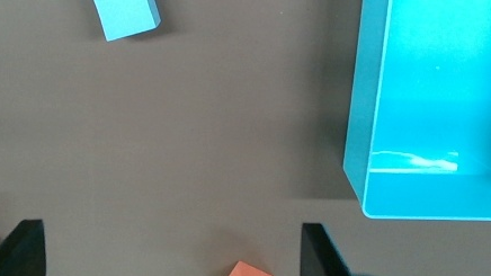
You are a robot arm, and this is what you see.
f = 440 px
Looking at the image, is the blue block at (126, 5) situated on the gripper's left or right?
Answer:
Hmm, left.
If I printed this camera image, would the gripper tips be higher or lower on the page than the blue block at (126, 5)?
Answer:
In the camera image, the gripper tips appear lower than the blue block at (126, 5).
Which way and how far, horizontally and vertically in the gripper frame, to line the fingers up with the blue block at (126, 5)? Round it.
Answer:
Shift 0.07 m to the left and 0.10 m up.
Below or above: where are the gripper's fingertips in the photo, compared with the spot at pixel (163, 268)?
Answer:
In the photo, the gripper's fingertips are above the spot at pixel (163, 268).
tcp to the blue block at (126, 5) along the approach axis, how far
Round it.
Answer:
About 0.33 m along the axis.
